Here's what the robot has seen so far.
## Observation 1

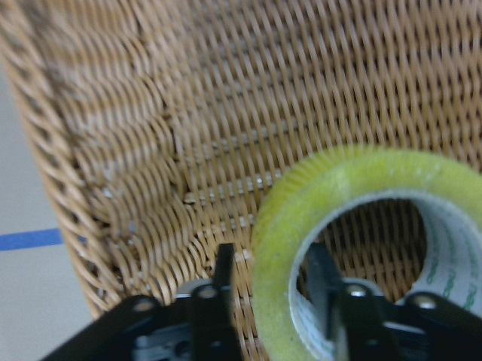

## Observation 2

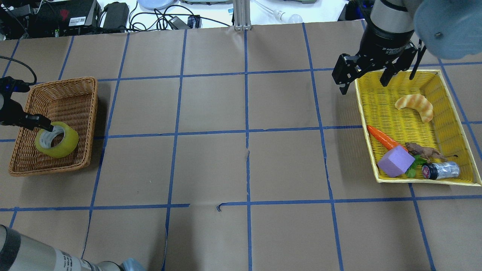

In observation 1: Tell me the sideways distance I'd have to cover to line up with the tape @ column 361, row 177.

Right: 31 mm

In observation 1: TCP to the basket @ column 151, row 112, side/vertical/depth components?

Left: 63 mm / up: 67 mm / forward: 38 mm

